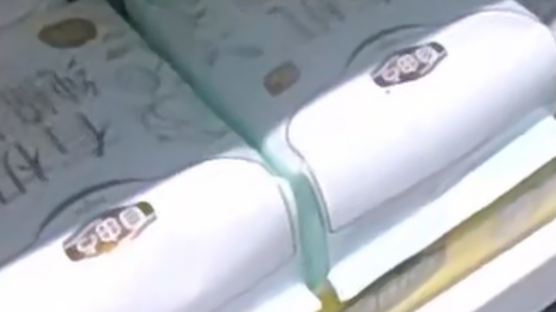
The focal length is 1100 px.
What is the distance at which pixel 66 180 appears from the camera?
0.284 metres

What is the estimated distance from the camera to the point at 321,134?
0.293m

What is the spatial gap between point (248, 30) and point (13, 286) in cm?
10.4

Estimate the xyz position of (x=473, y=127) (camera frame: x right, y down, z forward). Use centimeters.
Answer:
(5.5, -0.8, 31.0)

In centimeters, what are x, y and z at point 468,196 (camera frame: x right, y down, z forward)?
(5.6, 1.2, 32.4)

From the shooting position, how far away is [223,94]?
31.4 cm

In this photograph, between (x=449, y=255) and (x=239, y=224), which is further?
(x=449, y=255)

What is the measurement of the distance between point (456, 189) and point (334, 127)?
0.050 m

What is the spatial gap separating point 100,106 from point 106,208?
0.127 feet

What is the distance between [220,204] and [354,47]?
0.214 feet

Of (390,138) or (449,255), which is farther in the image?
(449,255)

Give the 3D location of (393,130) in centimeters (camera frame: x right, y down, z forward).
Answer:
(3.2, -0.7, 30.0)

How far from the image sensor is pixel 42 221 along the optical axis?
0.275 m

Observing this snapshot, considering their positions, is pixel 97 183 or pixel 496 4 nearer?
pixel 97 183

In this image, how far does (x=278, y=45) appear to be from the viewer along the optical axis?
0.316 metres

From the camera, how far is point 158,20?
1.111 ft

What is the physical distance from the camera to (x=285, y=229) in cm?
28.9

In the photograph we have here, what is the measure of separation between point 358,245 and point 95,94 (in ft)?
0.274

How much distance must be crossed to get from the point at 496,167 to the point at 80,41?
12.8cm

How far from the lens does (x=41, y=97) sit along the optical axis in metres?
0.308

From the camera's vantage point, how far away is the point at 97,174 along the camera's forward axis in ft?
0.932
